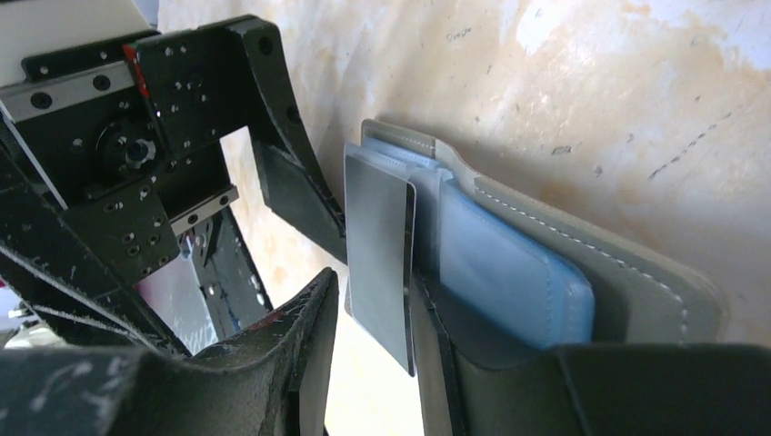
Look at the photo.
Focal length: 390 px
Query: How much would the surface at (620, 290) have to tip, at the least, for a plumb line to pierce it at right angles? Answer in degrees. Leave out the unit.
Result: 7
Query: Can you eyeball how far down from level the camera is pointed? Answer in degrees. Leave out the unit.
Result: 40
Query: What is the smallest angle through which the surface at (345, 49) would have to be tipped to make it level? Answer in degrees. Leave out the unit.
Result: 0
